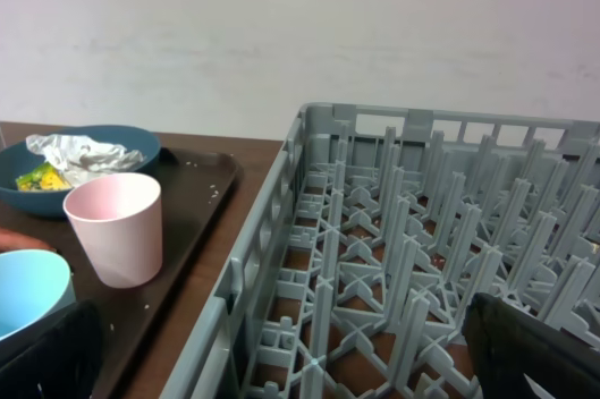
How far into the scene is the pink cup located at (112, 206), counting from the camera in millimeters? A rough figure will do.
The camera is 336 millimetres from the pink cup located at (112, 206).

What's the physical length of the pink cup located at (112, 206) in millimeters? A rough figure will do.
99 millimetres end to end.

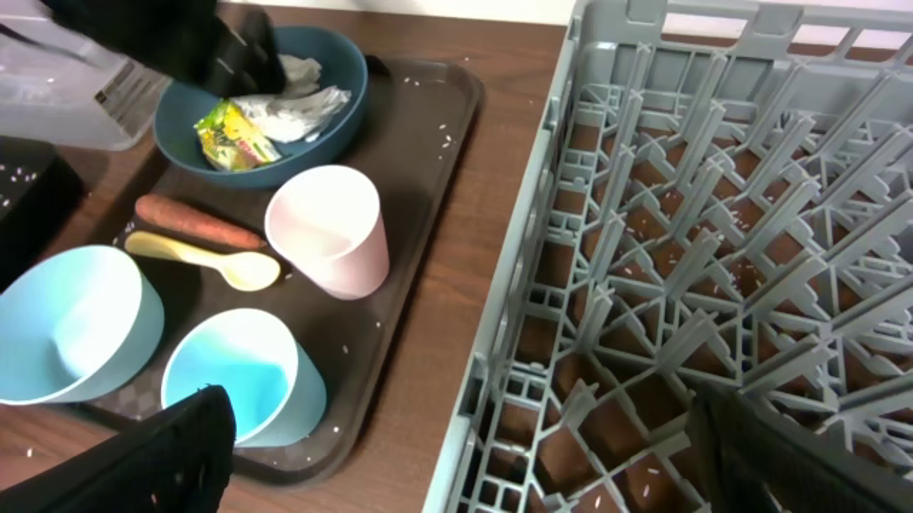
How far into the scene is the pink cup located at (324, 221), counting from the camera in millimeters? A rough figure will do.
The camera is 344 millimetres from the pink cup located at (324, 221).

